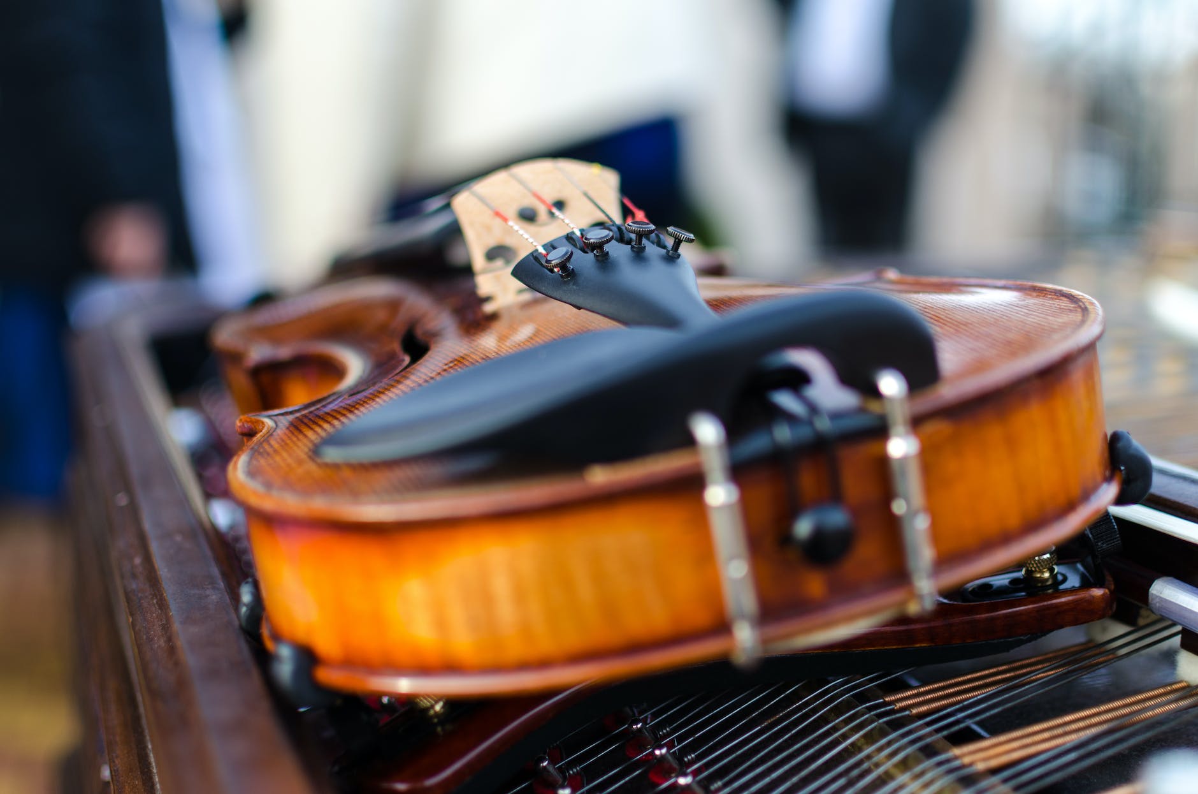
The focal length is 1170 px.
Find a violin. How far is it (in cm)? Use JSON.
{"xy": [643, 455], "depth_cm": 25.7}
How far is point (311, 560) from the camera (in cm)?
27.3
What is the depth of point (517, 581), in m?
0.258
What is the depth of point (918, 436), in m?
0.270
